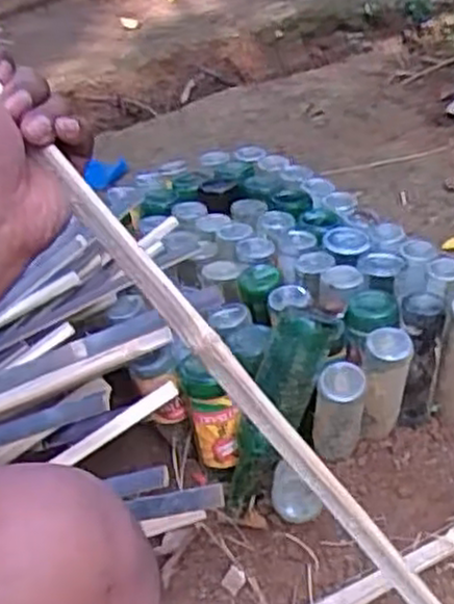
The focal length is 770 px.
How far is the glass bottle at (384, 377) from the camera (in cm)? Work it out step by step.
Edges: (389, 327), (382, 440)
Actual size ≈ 14.7 cm
Size in the image = √((389 − 382)² + (440 − 327)²) = 113 px
Depth = focal length × actual size ÷ size in the image = 770 × 14.7 ÷ 113 = 100.2 cm
